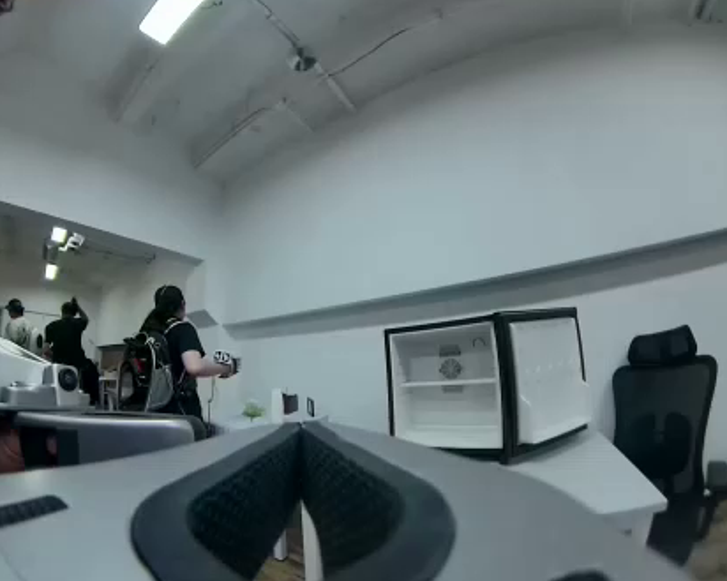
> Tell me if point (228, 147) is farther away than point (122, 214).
Yes.
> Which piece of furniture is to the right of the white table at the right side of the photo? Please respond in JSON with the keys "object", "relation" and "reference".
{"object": "black office chair", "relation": "to the right of", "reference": "white table"}
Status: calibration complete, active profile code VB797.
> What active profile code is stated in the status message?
The active profile code is VB797.
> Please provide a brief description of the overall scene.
The photo shows an indoor workspace with pale walls, exposed ceiling fittings and bright ceiling lights. A small refrigerator with its door open rests on a white table near a black chair, while several people stand in the background on the left. Part of a grey device with dark, textured gripping surfaces occupies the foreground.
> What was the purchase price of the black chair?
The price of the chair cannot be determined from the photo.
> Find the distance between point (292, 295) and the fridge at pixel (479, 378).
Roughly 1.45m.
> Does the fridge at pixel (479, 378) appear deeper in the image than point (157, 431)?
Yes.
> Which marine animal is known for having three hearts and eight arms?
The octopus.
